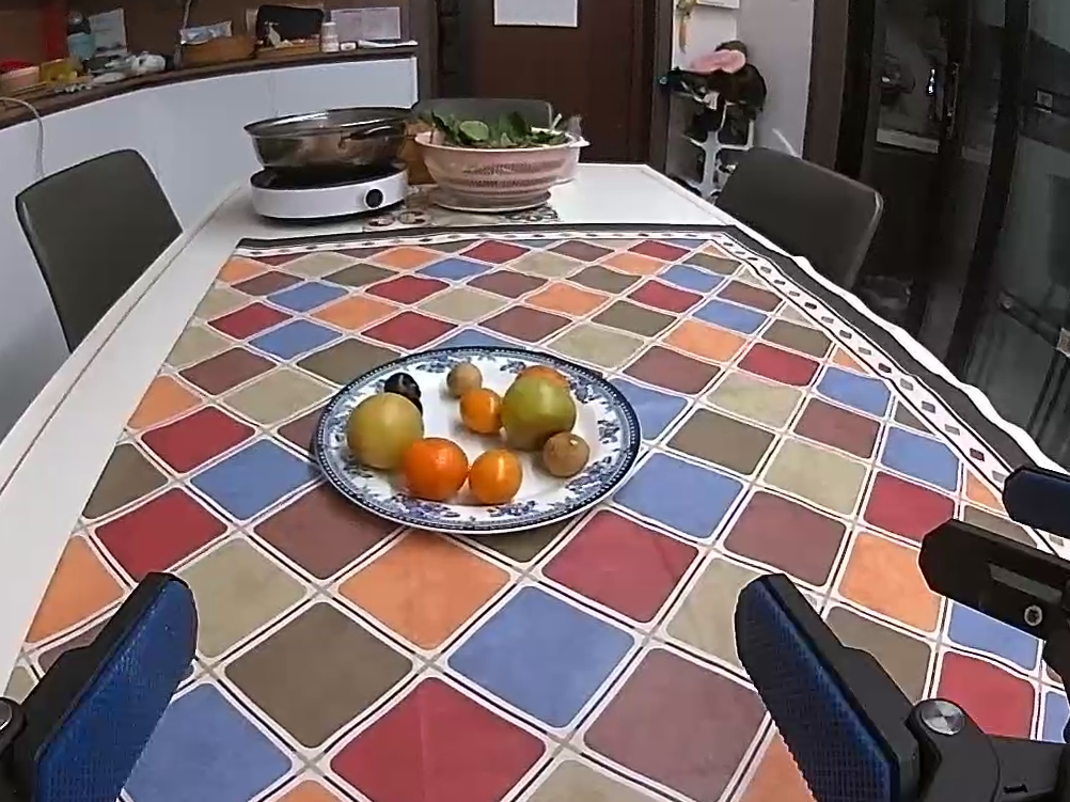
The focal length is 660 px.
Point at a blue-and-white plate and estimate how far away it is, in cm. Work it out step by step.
Position in the image: (608, 464)
Opposite edges: (312, 439), (641, 439)
Span in pixels = 641 - 312 = 329 px
Physical span ≈ 21.7 cm
Distance = focal length * physical span / span in pixels = 660 * 21.7 / 329 = 43.5 cm
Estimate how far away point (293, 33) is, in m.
1.94
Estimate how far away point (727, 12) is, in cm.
209.1
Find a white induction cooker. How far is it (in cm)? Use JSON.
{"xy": [313, 198], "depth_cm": 88.4}
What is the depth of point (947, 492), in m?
0.38
